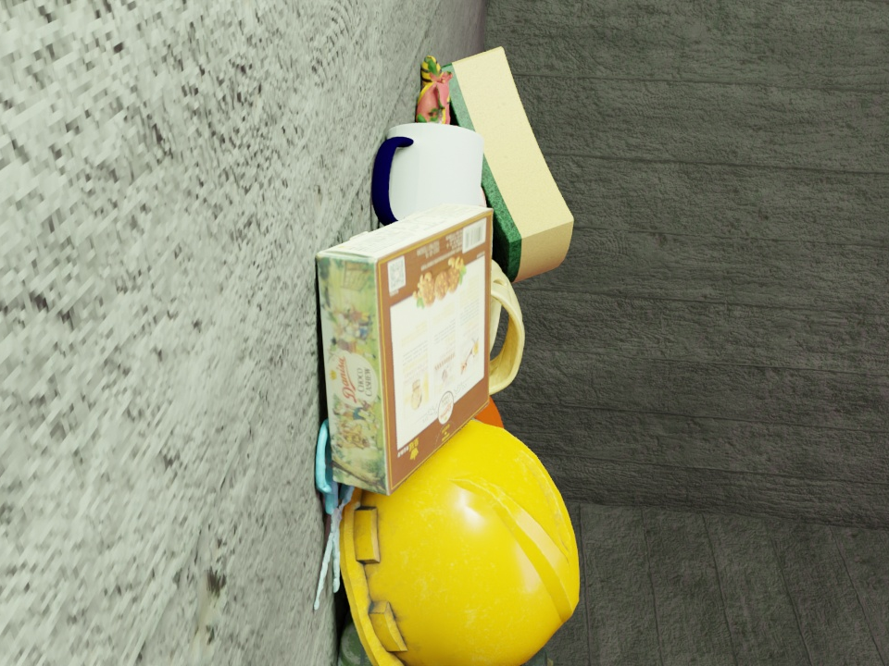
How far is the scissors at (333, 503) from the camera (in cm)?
55.6
